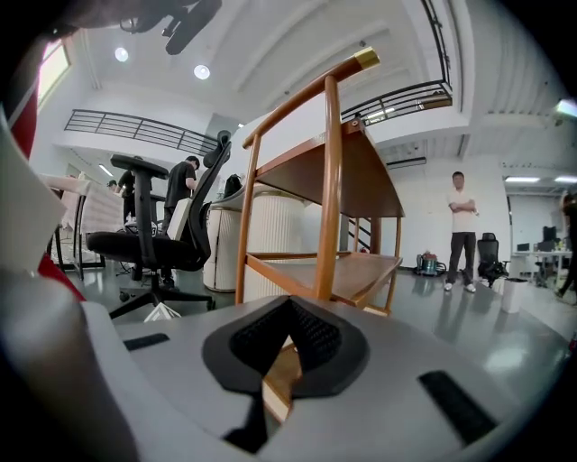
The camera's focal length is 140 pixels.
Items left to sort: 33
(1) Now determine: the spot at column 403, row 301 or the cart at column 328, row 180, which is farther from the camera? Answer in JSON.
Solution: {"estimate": "spot at column 403, row 301"}
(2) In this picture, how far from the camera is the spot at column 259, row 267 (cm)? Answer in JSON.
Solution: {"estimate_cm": 25.9}
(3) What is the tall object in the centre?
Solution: It is a wooden stand or cart with shelves.
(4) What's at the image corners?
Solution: Dark, blacked-out edges
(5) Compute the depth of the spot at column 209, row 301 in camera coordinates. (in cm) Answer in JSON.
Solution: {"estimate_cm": 73.9}
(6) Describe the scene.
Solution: A low, wide-angle view shows a bright, high-ceilinged indoor space with white walls and a shiny grey floor. A wooden tiered stand is in the middle, with a black office chair to its left and several people in the background. Railings run along an upper level, and the gripper fills the bottom of the view.
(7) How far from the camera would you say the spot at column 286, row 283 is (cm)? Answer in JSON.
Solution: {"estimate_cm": 19.1}
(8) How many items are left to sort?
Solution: 33 items
